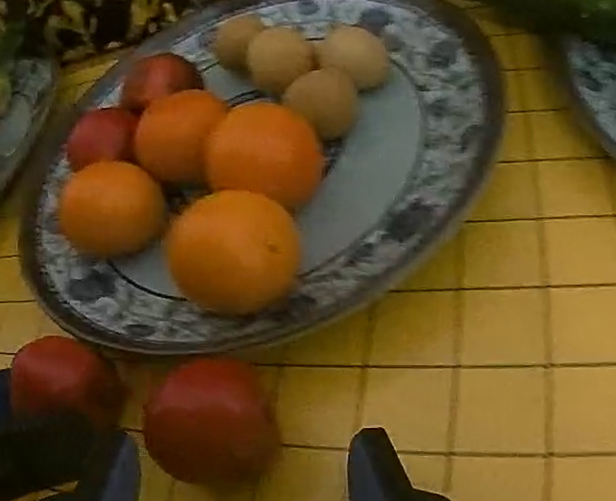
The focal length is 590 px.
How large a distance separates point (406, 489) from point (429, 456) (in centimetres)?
3.8

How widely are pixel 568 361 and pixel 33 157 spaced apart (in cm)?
24.2

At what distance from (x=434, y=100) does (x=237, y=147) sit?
6.9 cm

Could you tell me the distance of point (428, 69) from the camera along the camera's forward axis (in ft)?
0.641

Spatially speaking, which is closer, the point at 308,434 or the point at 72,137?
the point at 308,434

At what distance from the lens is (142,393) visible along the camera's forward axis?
0.534 ft

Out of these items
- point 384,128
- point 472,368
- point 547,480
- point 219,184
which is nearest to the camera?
point 547,480

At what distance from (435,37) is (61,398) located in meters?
0.169

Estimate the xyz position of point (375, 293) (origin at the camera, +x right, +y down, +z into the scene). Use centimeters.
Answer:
(1.6, 1.0, 13.8)

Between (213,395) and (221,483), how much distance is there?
3.2cm

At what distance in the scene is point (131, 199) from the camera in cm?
17.5

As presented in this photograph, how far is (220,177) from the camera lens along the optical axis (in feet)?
0.541

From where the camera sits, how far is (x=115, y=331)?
0.529 ft

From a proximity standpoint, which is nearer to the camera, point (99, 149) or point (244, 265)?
point (244, 265)

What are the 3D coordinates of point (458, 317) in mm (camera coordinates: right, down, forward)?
(39, 17, 149)

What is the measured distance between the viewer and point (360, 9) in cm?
22.4

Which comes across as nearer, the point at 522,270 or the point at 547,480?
the point at 547,480

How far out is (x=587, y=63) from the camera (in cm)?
17.5

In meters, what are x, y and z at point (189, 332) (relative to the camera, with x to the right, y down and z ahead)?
(-0.032, 0.022, 0.156)

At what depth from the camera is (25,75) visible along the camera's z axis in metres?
0.301

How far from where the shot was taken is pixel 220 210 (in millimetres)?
145

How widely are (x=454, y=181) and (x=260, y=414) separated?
0.081 metres

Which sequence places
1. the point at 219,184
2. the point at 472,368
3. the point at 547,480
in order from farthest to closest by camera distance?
the point at 219,184
the point at 472,368
the point at 547,480
